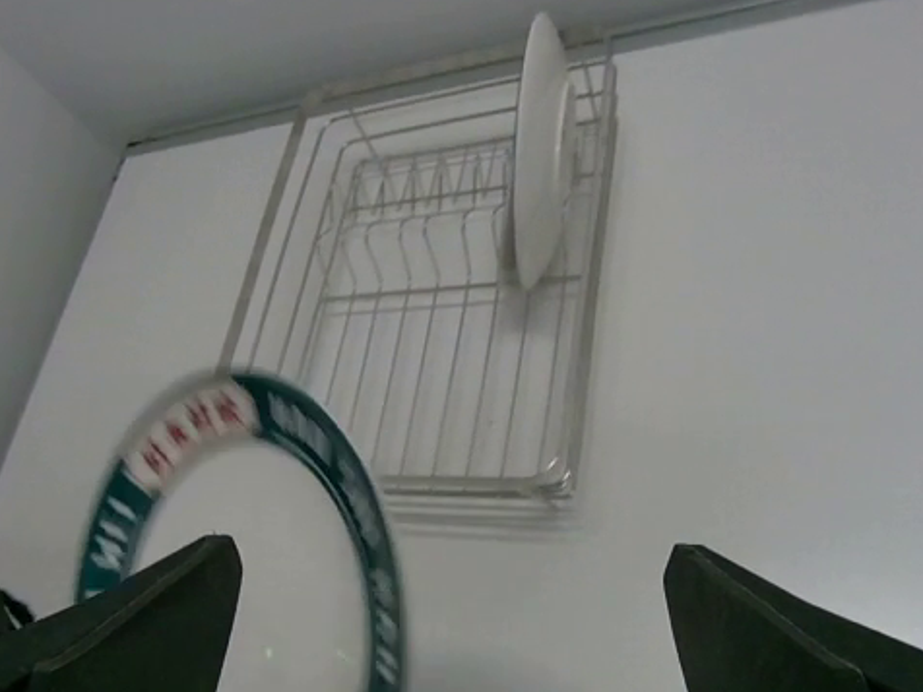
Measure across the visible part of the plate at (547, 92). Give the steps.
Real size ≈ 18.9 cm
Edge pixels: (537, 282), (551, 21)
Apparent size = √((551 - 537)² + (282 - 21)²) = 261 px
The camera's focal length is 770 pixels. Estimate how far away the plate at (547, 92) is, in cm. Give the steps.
Distance = focal length × real size / apparent size = 770 × 18.9 / 261 = 55.8 cm
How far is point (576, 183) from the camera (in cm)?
70.6
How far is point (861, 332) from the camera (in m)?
0.55
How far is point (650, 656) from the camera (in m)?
0.52
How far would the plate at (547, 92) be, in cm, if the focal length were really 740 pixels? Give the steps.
Distance = focal length × real size / apparent size = 740 × 18.9 / 261 = 53.6 cm
